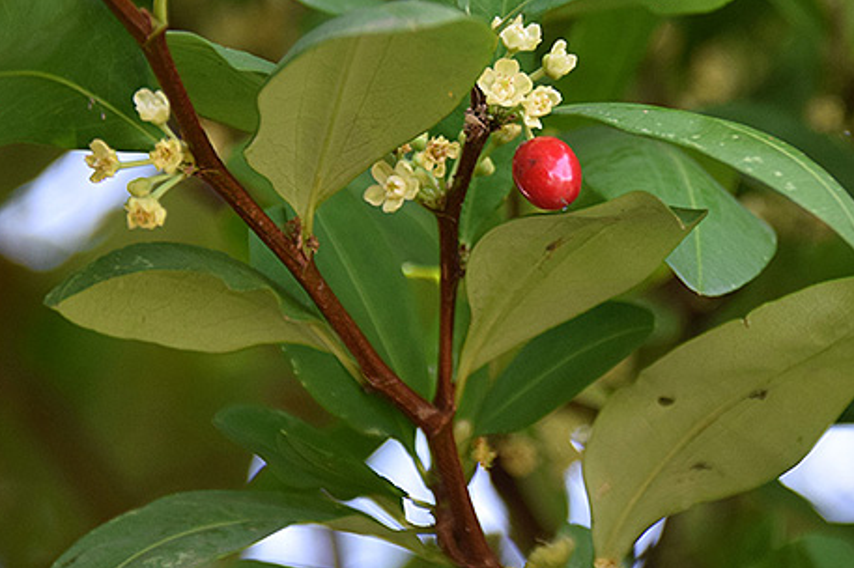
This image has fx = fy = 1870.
Before I do anything, I need to know how wide the cluster of buds located at [157, 157] is. (in centimeters)
Answer:
1.6 cm.
For the log: distance between the cluster of buds located at [157, 157] and the ripe red fruit located at [548, 172] (centimeters)?
Answer:
4.5 cm.
Would you say the background leaf located at [740, 400] or the cluster of buds located at [157, 157] is farther from the camera?
Answer:
The background leaf.
Depth to the ripe red fruit located at [548, 172], please. (in centimeters)
Answer:
21.9 cm.
